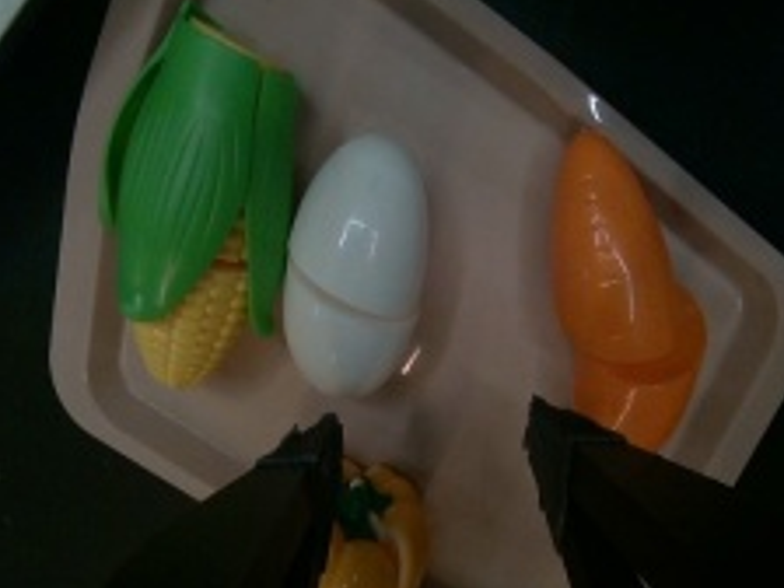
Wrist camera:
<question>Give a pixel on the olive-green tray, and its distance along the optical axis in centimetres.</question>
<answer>No olive-green tray in view, so I can't say.</answer>
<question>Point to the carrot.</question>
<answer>(614,274)</answer>
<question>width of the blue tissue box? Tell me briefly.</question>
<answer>I can't answer that: there isn't a blue tissue box in the photo.</answer>
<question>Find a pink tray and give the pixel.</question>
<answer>(488,134)</answer>
